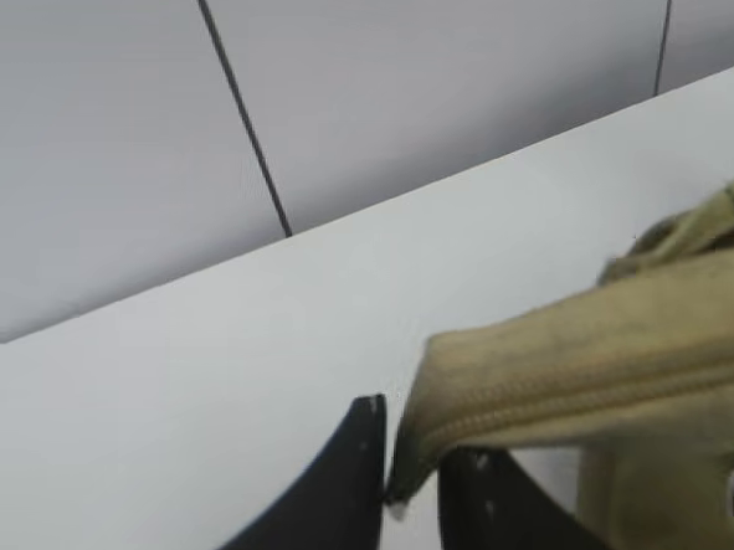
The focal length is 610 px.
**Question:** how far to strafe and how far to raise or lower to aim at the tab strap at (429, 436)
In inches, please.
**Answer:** 0.1 inches to the right, then 0.6 inches up.

